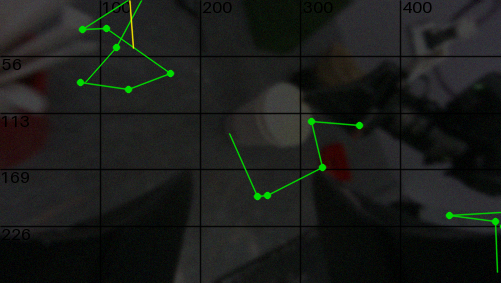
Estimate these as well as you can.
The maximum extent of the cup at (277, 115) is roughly 13.4 centimeters.
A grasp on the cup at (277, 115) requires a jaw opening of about 7.7 centimeters.
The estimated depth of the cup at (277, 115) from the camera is 35.0 centimeters.
